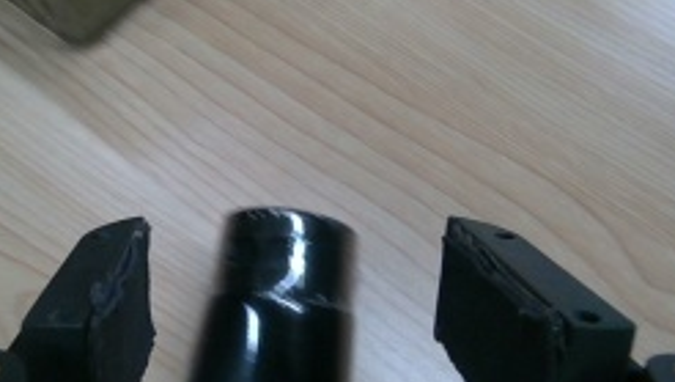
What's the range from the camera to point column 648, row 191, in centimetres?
21 centimetres
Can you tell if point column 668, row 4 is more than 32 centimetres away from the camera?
No
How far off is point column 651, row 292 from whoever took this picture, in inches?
8 inches
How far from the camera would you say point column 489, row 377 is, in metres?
0.09 metres
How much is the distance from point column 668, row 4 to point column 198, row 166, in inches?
7 inches
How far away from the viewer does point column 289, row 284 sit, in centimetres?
12 centimetres
